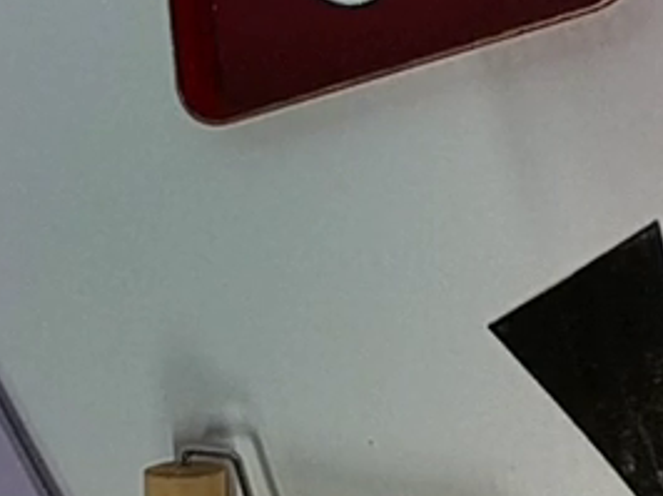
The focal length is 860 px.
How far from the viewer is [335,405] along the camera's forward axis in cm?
39.8

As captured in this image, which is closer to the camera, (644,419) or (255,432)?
(644,419)

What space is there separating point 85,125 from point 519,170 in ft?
0.861

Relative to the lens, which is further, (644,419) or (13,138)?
(13,138)

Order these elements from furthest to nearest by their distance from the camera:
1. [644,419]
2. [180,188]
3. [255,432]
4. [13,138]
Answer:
1. [13,138]
2. [180,188]
3. [255,432]
4. [644,419]

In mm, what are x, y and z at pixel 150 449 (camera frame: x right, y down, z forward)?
(-96, 111, 451)

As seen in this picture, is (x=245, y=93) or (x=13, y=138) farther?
(x=13, y=138)

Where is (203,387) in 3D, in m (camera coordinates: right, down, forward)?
(-0.065, 0.072, 0.436)

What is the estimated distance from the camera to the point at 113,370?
18.42 inches

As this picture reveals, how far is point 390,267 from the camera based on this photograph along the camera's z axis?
387 millimetres

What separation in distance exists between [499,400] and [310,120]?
15.9 centimetres

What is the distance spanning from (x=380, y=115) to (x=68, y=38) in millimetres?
224

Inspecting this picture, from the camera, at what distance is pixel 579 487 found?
338 mm

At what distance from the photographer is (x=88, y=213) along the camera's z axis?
0.483m

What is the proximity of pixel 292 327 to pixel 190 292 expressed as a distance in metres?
0.065

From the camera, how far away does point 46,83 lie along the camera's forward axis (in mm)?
509

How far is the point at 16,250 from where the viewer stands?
1.689 ft

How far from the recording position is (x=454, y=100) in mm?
374

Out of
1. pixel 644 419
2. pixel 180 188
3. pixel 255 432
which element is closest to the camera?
pixel 644 419

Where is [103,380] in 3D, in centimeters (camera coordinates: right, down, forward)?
(-12.8, 7.6, 47.1)

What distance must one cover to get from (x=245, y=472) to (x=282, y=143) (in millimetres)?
165

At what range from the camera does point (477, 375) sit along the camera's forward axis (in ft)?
1.193

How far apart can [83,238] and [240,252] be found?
0.114 meters
